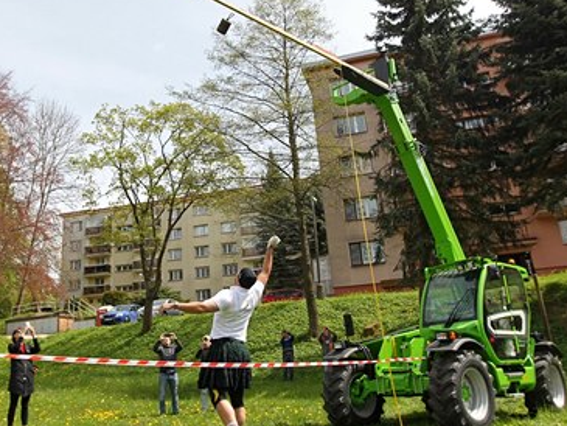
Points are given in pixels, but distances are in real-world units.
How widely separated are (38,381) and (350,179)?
614 inches

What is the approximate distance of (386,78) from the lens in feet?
35.4

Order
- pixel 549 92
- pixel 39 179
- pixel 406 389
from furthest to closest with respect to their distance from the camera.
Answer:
1. pixel 39 179
2. pixel 549 92
3. pixel 406 389

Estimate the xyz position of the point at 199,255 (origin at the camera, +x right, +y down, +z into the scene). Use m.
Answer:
(-11.17, 5.64, 72.13)

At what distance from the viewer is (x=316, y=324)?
22762mm

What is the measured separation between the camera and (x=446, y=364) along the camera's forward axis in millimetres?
8506

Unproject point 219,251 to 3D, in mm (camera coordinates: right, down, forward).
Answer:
(-8416, 4956, 71560)

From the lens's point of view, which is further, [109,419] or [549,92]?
[549,92]

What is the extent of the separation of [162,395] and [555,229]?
27558 millimetres

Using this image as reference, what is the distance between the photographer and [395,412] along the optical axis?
10934 mm

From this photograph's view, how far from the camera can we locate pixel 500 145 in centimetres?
2075

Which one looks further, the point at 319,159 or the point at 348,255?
the point at 348,255

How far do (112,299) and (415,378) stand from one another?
2043 inches

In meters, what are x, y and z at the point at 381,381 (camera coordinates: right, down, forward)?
(1.56, 2.76, 9.39)

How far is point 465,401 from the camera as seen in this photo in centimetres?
884

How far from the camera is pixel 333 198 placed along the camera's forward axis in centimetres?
2547

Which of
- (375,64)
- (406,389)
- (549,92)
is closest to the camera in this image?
(406,389)

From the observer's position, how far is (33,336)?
10.1m

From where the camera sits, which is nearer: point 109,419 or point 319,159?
point 109,419

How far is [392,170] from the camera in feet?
69.4

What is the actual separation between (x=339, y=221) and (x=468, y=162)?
672 inches

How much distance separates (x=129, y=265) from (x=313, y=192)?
187 ft

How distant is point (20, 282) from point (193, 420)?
25.2 m
